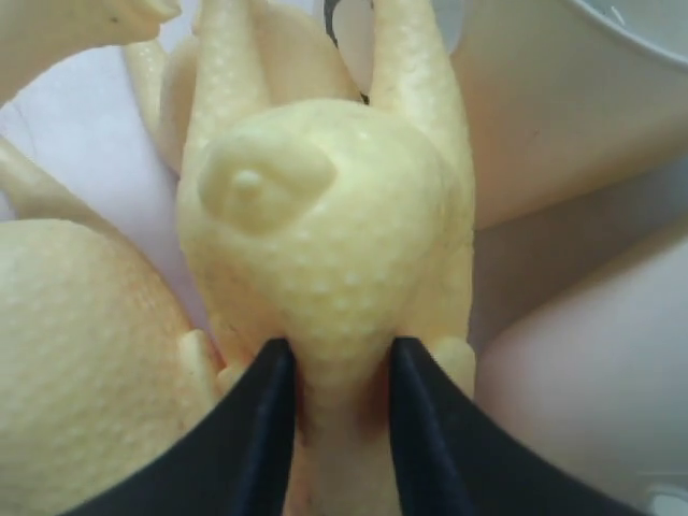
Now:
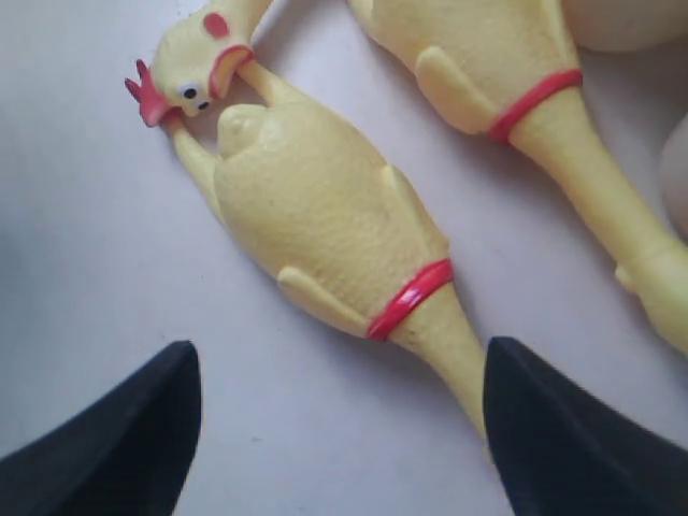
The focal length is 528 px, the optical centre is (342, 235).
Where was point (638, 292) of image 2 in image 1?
out of view
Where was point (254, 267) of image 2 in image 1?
out of view
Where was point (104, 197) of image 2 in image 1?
out of view
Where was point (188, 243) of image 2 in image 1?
out of view
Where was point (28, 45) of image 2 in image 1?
out of view
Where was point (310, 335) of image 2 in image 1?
out of view
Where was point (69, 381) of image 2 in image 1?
out of view
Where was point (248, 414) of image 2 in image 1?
out of view
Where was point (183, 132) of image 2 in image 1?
out of view
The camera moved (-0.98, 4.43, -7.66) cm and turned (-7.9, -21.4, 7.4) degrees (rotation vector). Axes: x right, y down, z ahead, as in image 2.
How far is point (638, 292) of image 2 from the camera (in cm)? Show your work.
Match in image 1: out of view, so can't triangulate
Depth ≈ 23.4 cm
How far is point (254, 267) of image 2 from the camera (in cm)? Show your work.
Match in image 1: out of view, so can't triangulate
Depth ≈ 30.0 cm
